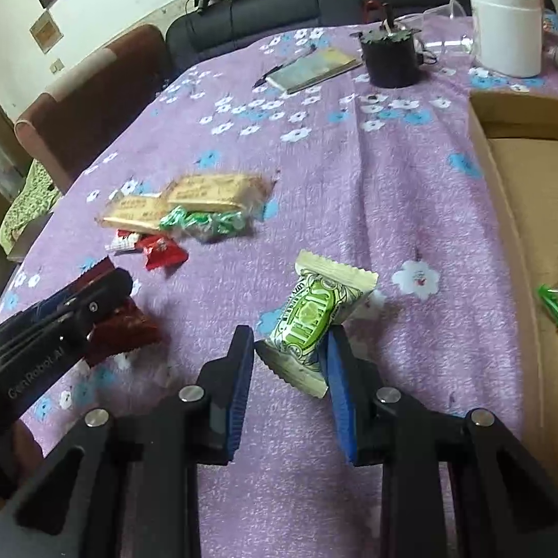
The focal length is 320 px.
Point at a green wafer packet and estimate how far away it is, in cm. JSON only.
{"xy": [329, 289], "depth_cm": 11.9}
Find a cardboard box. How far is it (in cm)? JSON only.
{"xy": [540, 148], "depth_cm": 16.8}
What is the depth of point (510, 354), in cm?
11.2
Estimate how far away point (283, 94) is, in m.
0.339
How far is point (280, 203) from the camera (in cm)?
21.9
